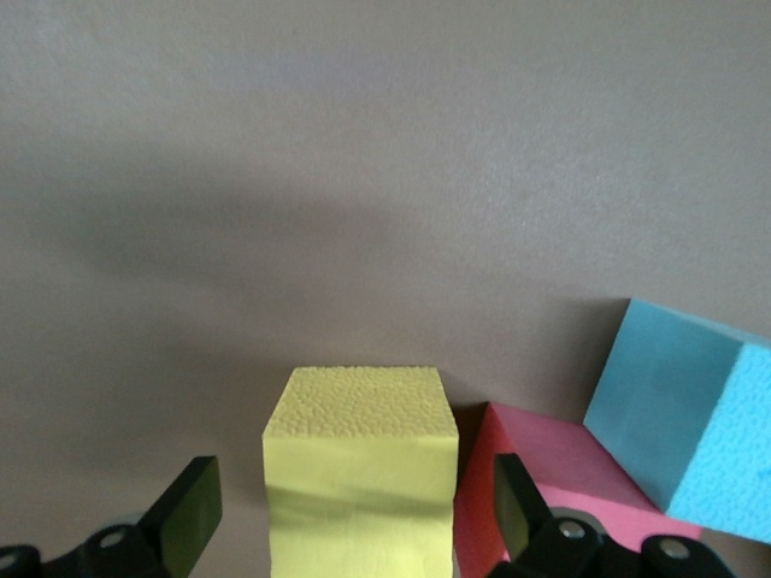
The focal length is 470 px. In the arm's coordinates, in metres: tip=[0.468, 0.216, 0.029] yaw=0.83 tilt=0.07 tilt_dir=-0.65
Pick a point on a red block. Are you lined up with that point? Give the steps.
Red block: at (543, 471)
Where the gripper would land: (357, 460)
Offset right in the image ≈ 0.061 m
Offset up in the image ≈ 0.004 m
Image right, in the arm's axes = (cos(yaw), sin(yaw)) = (cos(0.83), sin(0.83)) = (0.675, 0.738)
Image up, in the arm's axes = (-sin(yaw), cos(yaw)) = (-0.738, 0.675)
Move = offset right × image right + offset up × image up = 0.061 × (0.675, 0.738) + 0.004 × (-0.738, 0.675) = (0.038, 0.048) m
Target = tip + move = (0.468, 0.216) + (0.038, 0.048) = (0.506, 0.264) m
Distance to move = √(0.038² + 0.048²) = 0.061 m
Lined up (within 0.02 m)? 0.061 ≥ 0.02, so no
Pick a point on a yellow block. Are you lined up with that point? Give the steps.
Yellow block: at (360, 471)
Where the gripper would land: (357, 460)
Offset right in the image ≈ 0.003 m
Offset up in the image ≈ 0.016 m, ignoring height (the point only appears below the landing spot because of the viewpoint)
Image right, in the arm's axes = (cos(yaw), sin(yaw)) = (cos(0.83), sin(0.83)) = (0.675, 0.738)
Image up, in the arm's axes = (-sin(yaw), cos(yaw)) = (-0.738, 0.675)
Move = offset right × image right + offset up × image up = 0.003 × (0.675, 0.738) + 0.016 × (-0.738, 0.675) = (-0.010, 0.013) m
Target = tip + move = (0.468, 0.216) + (-0.010, 0.013) = (0.458, 0.229) m
Distance to move = √((-0.010)² + 0.013²) = 0.016 m
Lined up (within 0.02 m)? 0.016 < 0.02, so yes
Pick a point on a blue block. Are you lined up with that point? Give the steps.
Blue block: at (687, 411)
Where the gripper would land: (357, 460)
Offset right in the image ≈ 0.104 m
Offset up in the image ≈ 0.025 m
Image right, in the arm's axes = (cos(yaw), sin(yaw)) = (cos(0.83), sin(0.83)) = (0.675, 0.738)
Image up, in the arm's axes = (-sin(yaw), cos(yaw)) = (-0.738, 0.675)
Move = offset right × image right + offset up × image up = 0.104 × (0.675, 0.738) + 0.025 × (-0.738, 0.675) = (0.052, 0.094) m
Target = tip + move = (0.468, 0.216) + (0.052, 0.094) = (0.520, 0.310) m
Distance to move = √(0.052² + 0.094²) = 0.107 m
Lined up (within 0.02 m)? 0.107 ≥ 0.02, so no
